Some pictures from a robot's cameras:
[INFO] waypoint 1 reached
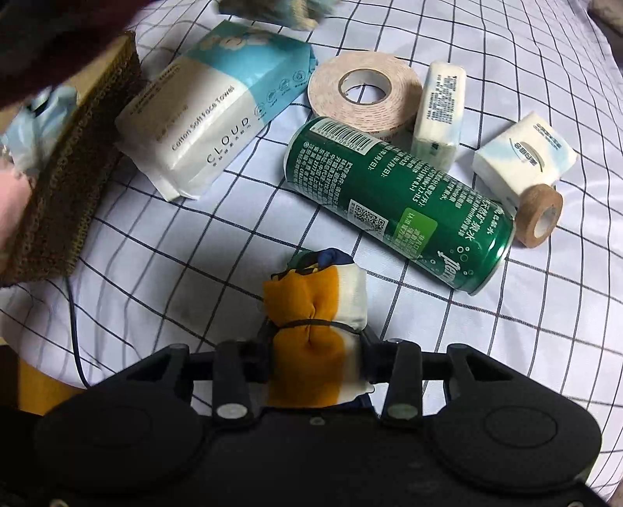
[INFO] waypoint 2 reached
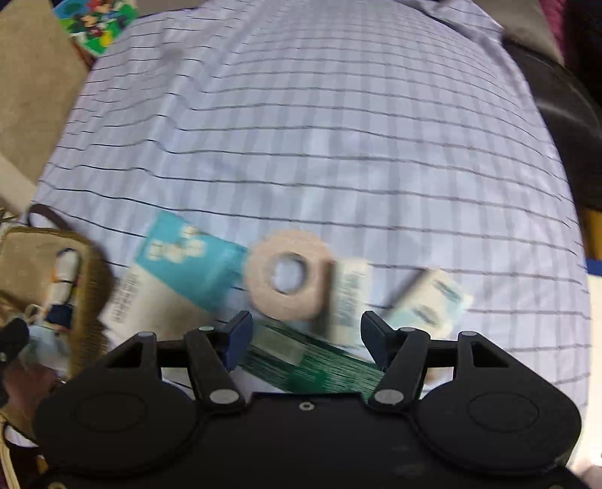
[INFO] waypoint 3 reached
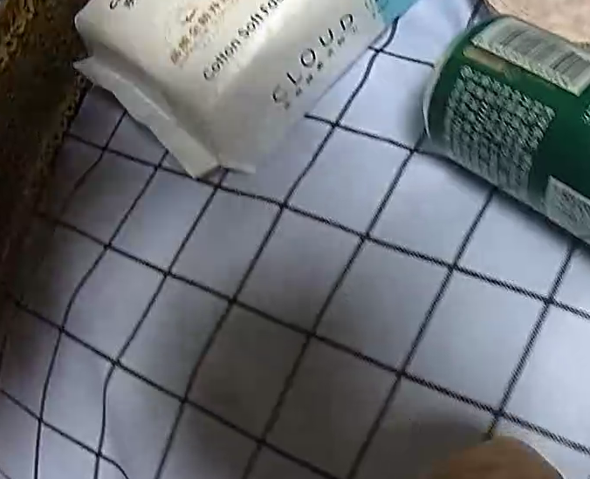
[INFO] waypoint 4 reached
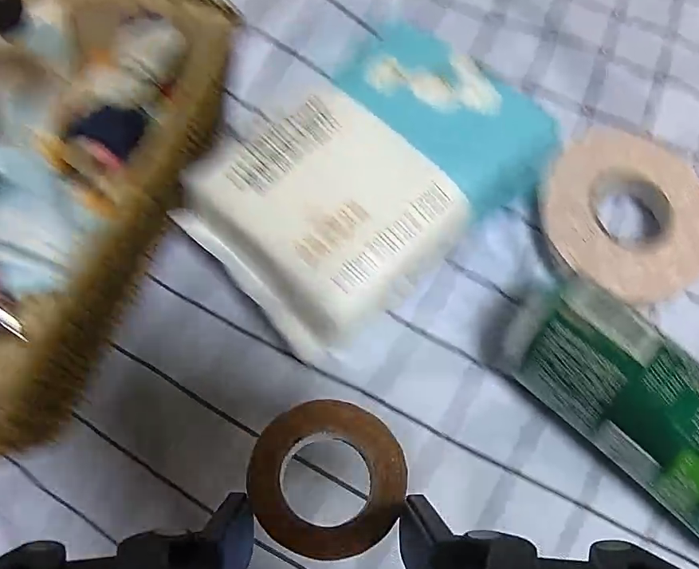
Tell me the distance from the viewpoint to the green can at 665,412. 7.8 in, roughly.
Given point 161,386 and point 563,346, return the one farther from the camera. Point 161,386 is farther.
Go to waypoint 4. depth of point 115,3 Somewhere near 10.3 in.
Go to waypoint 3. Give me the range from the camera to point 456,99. 7.6 in.
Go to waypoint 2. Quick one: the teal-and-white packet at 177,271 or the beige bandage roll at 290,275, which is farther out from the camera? Probably the beige bandage roll.
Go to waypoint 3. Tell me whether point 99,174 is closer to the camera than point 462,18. No
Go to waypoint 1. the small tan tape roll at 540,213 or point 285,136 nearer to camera The small tan tape roll at 540,213 is in front.
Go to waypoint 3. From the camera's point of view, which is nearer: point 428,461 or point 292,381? Pretty sure it's point 428,461.
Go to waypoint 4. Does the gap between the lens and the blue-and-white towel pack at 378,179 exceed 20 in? No
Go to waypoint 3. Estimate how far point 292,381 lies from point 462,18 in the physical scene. Roughly 6.2 in in a straight line.
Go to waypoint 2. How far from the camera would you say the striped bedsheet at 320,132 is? Looks like 12.3 in.
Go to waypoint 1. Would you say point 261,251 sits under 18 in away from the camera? Yes
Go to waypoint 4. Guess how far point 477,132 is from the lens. 9.9 in.
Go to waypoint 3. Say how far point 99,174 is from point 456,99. Looks like 6.6 in.
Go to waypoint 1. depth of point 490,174 Around 6.5 in.
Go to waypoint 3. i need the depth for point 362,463 Roughly 7.7 in.
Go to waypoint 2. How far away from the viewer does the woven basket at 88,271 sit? Depth: 8.1 in.
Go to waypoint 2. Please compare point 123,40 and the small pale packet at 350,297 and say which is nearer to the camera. I'd say the small pale packet at 350,297.
